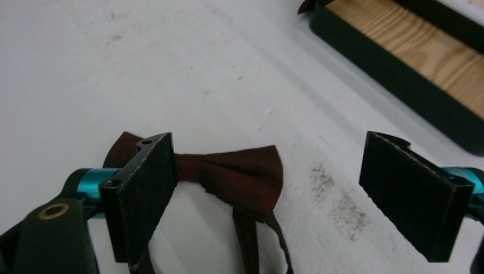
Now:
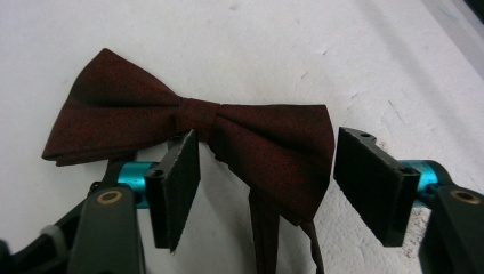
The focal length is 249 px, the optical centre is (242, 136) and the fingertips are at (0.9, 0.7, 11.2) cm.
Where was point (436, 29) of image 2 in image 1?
[342, 85]
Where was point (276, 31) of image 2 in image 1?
[236, 103]
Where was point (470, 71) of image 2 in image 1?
[370, 108]
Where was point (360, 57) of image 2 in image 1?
[295, 111]
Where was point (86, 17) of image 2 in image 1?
[110, 114]
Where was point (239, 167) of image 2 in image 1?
[221, 192]
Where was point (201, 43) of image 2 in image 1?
[187, 119]
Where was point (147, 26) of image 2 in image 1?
[151, 113]
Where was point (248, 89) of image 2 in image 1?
[222, 143]
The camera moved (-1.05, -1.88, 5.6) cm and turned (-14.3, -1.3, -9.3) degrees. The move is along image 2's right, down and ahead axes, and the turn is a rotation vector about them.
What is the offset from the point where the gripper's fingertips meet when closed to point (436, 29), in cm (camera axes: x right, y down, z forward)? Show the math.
Same point in image 1: (342, 85)
Lens distortion: small
With the camera's turn undone = (342, 85) rotated by (14.3, 1.3, 9.3) degrees = (370, 34)
Disparity in x = 370 - 436 = -66 px
Pixels from centre = 370 - 242 = 128 px
Depth = (focal length * move right - pixels from centre * move ahead) / disparity = (249 * (-1.05) - 128 * 5.6) / (-66) = (-261.45 - 716.8) / (-66) = -978.25 / (-66) = 14.8 cm
Right of the camera ~ 11.7 cm
Down from the camera ~ -6.5 cm
Offset = (right, down, depth) - fingertips = (11.7, -6.5, 14.8) - (0.9, 0.7, 11.2) = (10.8, -7.2, 3.6) cm
Between the fingers? no
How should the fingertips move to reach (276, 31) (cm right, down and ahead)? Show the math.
Same point in image 1: (236, 103)
Lens distortion: small
With the camera's turn undone = (236, 103) rotated by (14.3, 1.3, 9.3) degrees = (253, 36)
Disparity in x = 253 - 276 = -23 px
Pixels from centre = 253 - 242 = 11 px
Depth = (focal length * move right - pixels from centre * move ahead) / disparity = (249 * (-1.05) - 11 * 5.6) / (-23) = (-261.45 - 61.6) / (-23) = -323.05 / (-23) = 14.0 cm
Right of the camera = (x - centre x) * depth / focal length = (276 - 242) * 14.0 / 249 = 1.9 cm
Down from the camera = (y - centre y) * depth / focal length = (31 - 136) * 14.0 / 249 = -5.9 cm
Offset = (right, down, depth) - fingertips = (1.9, -5.9, 14.0) - (0.9, 0.7, 11.2) = (1.0, -6.6, 2.8) cm
Between the fingers? no
